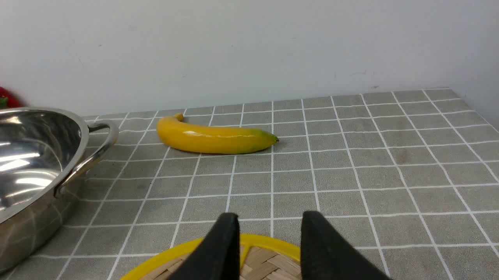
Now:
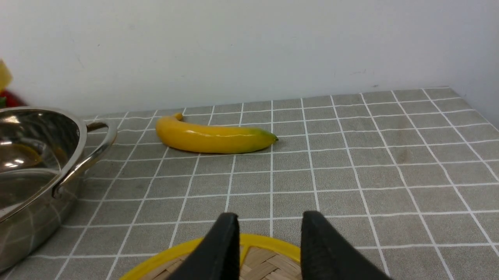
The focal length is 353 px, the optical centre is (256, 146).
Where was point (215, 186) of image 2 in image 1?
[216, 186]
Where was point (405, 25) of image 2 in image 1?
[405, 27]
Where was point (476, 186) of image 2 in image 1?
[476, 187]
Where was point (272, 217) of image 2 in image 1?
[272, 218]
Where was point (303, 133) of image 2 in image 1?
[303, 134]
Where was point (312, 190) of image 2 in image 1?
[313, 191]
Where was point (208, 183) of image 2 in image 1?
[209, 184]
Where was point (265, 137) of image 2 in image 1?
[265, 138]
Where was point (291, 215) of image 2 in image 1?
[291, 215]
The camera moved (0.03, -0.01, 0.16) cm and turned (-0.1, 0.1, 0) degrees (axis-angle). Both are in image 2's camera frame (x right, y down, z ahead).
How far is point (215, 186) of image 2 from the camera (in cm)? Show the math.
In image 1: (216, 186)
Lens distortion: small
Without the rotation = (216, 186) rotated by (0.1, -0.1, 0) degrees = (215, 185)
Shift in y = 185 - 186 = -1 px, too small to triangulate
Depth ≈ 39.5 cm
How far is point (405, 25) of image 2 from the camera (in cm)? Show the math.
In image 1: (405, 27)
Lens distortion: small
Without the rotation = (405, 27) rotated by (0.1, -0.1, 0) degrees = (404, 26)
Shift in x = 404 - 405 = -1 px, too small to triangulate
Depth ≈ 48.4 cm
